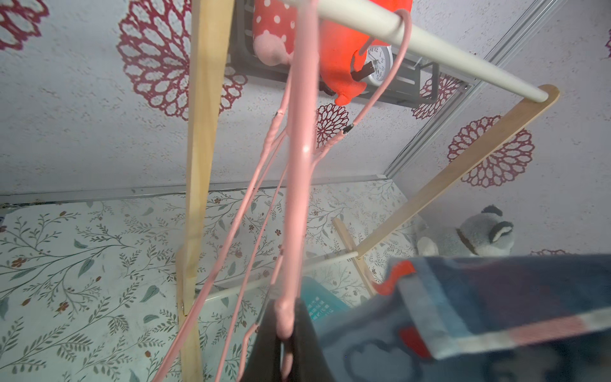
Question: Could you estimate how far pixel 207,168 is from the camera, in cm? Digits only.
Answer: 13.8

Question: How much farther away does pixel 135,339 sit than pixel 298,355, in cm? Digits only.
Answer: 27.1

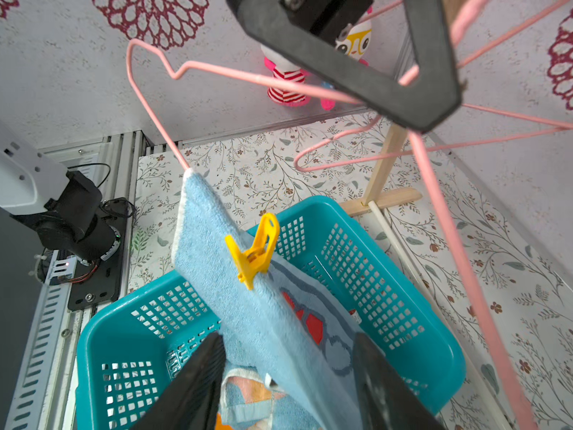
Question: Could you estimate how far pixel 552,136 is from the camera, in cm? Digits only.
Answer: 41.9

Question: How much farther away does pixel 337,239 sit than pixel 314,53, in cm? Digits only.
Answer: 28.3

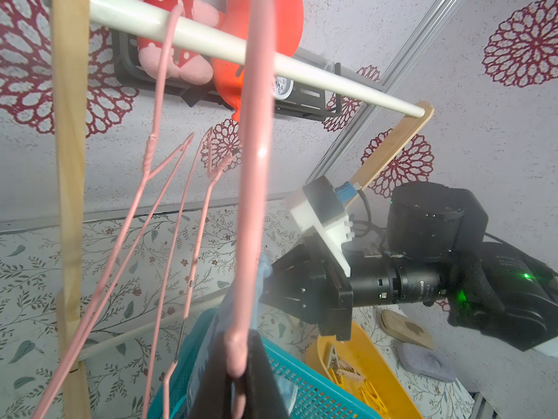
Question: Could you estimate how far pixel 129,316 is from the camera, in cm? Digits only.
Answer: 41.0

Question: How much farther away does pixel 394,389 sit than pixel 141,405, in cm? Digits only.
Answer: 20.9

